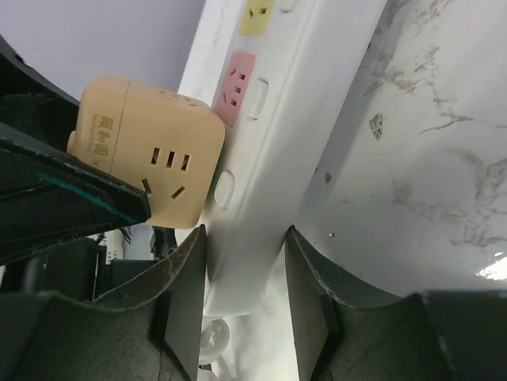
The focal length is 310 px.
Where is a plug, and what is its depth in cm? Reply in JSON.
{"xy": [152, 136], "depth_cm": 12.7}
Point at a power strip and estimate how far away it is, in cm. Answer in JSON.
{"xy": [296, 51], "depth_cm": 10.9}
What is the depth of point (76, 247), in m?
0.295
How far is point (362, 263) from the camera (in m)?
0.125
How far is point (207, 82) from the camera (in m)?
0.339
